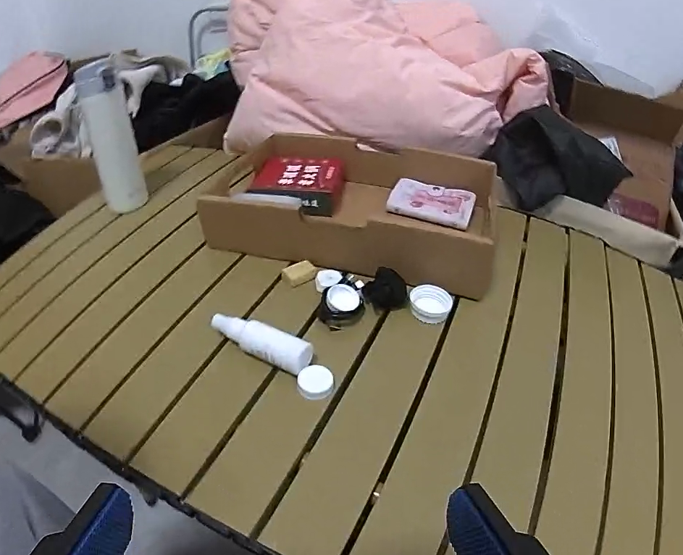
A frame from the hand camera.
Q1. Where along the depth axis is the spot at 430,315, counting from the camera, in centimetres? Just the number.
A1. 40.1

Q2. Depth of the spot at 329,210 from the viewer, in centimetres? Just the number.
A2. 54.2

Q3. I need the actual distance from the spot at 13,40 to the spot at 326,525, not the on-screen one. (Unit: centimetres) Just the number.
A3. 195.6

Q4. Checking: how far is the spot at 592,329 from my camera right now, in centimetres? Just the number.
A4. 41.3

